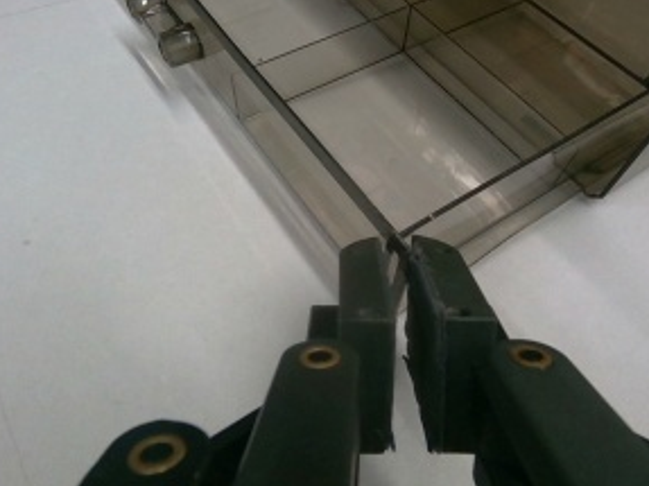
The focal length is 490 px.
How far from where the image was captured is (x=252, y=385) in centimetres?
11.2

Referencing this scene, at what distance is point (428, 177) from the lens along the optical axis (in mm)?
148

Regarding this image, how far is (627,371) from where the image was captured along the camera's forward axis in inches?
4.60

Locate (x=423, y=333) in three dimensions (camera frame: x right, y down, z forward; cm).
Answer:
(1.6, 1.4, 7.7)

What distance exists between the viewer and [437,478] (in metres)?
0.10

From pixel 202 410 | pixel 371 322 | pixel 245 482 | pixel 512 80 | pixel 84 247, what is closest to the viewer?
pixel 245 482

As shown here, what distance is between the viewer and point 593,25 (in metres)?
0.12

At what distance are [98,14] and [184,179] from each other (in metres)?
0.09

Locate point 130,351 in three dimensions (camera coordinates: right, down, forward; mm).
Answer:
(-44, 25, 115)

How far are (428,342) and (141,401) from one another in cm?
6.8

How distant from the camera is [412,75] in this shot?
173 millimetres

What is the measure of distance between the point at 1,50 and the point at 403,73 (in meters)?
0.14

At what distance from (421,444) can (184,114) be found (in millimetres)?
118

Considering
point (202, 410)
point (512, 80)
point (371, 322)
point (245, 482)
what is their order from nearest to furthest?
point (245, 482) → point (371, 322) → point (202, 410) → point (512, 80)

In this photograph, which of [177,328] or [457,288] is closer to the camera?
[457,288]

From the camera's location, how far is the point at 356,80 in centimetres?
17.0

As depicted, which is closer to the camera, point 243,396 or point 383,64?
point 243,396

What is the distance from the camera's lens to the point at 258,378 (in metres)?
0.11

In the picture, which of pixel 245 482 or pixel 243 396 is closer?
pixel 245 482

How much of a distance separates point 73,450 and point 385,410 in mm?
71

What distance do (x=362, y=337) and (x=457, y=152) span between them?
3.97 inches

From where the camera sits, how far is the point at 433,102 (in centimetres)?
16.6

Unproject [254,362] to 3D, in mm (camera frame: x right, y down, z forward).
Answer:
(-16, 28, 114)
